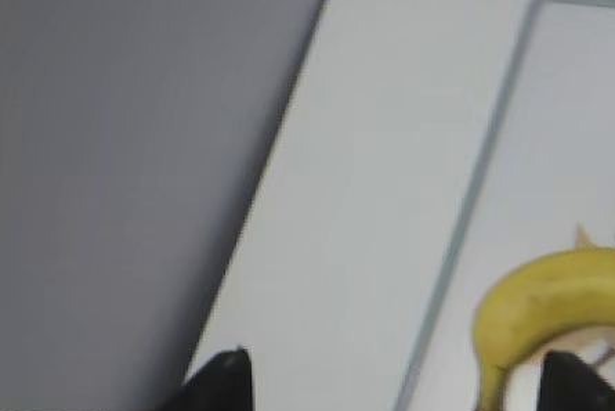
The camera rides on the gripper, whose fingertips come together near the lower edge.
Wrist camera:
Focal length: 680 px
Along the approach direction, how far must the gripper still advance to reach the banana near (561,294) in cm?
18.5

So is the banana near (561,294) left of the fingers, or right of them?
right

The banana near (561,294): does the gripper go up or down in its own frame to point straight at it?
down

